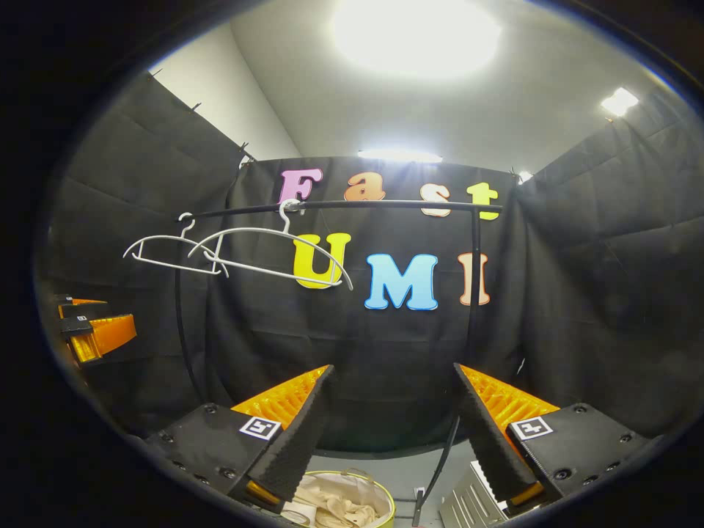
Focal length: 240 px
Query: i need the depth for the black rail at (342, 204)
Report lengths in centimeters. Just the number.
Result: 48.4
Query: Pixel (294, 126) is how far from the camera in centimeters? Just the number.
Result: 251.3
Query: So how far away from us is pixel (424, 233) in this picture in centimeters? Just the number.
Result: 111.4
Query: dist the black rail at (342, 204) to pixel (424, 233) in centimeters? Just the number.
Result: 73.5
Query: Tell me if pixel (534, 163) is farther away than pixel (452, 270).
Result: yes
